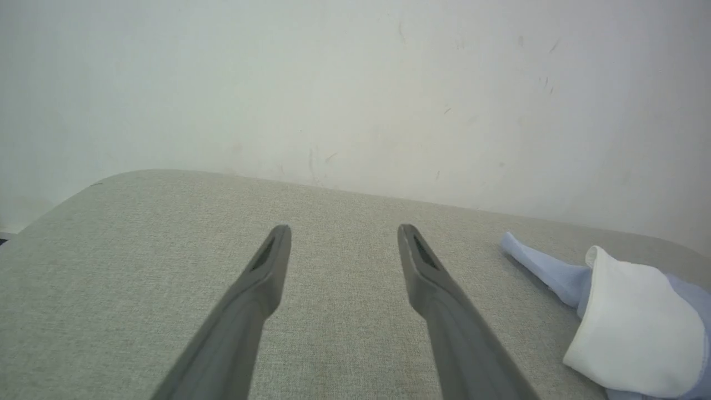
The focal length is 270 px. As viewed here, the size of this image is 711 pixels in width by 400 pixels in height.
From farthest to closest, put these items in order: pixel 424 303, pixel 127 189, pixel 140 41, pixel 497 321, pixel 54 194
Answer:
pixel 54 194
pixel 140 41
pixel 127 189
pixel 497 321
pixel 424 303

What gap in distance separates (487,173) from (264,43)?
492mm

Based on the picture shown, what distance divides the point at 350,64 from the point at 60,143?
58.8cm

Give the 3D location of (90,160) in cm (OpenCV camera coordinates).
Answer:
(-53.2, -6.8, 53.8)

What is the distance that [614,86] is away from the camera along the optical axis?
1.584ft

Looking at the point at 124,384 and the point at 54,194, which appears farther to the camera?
the point at 54,194

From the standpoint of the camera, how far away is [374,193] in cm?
59.3

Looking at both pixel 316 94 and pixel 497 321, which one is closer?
pixel 497 321

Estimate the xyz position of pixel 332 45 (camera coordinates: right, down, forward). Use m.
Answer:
(-0.033, -0.241, 0.440)

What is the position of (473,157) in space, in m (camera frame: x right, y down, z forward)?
(0.245, -0.074, 0.555)

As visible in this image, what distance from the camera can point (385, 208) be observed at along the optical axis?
382 mm

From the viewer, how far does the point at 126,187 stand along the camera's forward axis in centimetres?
34.8

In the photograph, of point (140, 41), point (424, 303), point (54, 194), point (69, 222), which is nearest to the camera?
point (424, 303)

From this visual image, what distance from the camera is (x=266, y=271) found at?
0.080 metres

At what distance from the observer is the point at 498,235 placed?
36.0 cm

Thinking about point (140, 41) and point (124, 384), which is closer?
point (124, 384)

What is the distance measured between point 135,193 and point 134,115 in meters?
0.249

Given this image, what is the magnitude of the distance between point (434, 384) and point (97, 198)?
41.1 cm

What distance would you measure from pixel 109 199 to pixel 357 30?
414 millimetres

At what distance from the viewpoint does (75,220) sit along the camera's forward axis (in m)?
0.279

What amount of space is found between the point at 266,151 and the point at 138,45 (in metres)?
0.263

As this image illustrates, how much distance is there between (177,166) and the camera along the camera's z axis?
0.550m

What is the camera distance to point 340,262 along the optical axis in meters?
0.264
